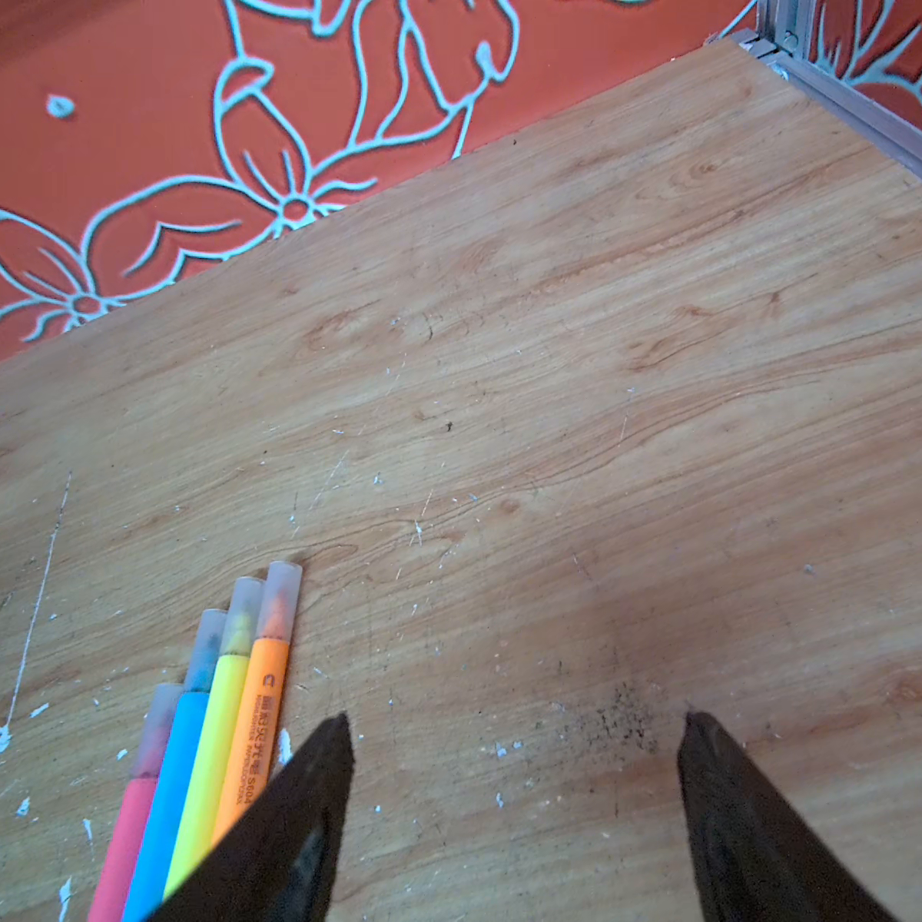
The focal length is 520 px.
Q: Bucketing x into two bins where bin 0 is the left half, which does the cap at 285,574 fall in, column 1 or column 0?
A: Column 0
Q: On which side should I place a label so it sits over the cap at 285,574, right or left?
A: Left
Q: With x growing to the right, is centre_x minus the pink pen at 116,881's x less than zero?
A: No
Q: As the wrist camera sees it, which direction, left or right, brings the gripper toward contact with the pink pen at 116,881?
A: Left
